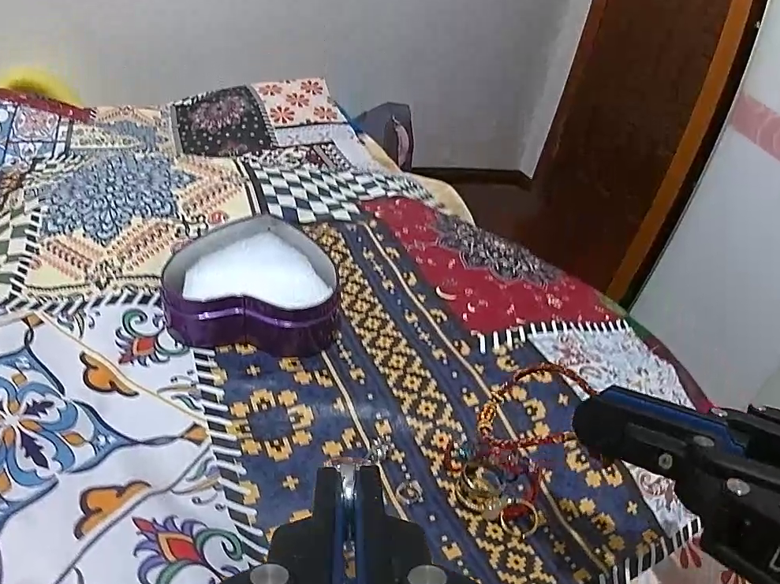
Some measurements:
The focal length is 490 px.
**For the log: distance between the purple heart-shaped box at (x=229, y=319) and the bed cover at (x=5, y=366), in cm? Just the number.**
12.2

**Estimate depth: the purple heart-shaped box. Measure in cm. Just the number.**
25.1

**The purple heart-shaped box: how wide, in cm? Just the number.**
9.9

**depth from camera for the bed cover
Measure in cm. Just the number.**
19.4

